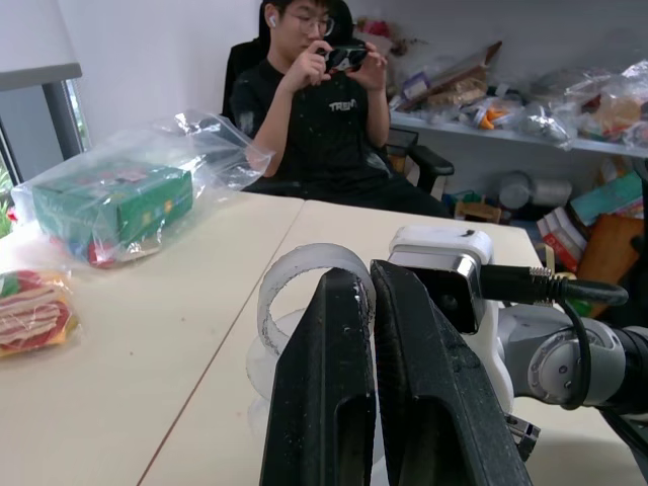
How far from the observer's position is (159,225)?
1.806 ft

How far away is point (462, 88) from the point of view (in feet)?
4.734

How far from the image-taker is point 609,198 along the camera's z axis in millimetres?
1330

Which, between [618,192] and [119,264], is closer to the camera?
[119,264]

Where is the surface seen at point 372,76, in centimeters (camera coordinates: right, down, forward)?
(12.0, -43.0, 99.0)

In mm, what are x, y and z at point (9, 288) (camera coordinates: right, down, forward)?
(-317, 40, 396)

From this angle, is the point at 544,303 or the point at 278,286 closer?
the point at 278,286

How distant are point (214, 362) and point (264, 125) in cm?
72.0

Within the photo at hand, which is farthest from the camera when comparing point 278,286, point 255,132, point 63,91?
point 255,132

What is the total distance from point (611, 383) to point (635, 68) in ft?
4.750

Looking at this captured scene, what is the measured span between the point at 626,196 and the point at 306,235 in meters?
1.228

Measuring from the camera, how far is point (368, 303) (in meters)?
0.082

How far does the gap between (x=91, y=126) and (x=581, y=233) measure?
5.092ft

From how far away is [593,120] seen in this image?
131.7 cm

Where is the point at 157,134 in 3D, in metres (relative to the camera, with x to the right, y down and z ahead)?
(-0.273, -0.187, 0.647)

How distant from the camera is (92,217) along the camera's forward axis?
1.544 ft

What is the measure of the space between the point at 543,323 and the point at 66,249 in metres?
0.522

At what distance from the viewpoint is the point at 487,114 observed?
1397 millimetres

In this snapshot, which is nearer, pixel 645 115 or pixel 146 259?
pixel 146 259

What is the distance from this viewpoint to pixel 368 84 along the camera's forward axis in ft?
3.324

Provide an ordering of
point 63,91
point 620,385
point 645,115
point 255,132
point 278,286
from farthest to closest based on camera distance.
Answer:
point 645,115, point 255,132, point 63,91, point 620,385, point 278,286

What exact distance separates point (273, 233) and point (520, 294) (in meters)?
0.472

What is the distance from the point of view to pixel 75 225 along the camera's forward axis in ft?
1.556
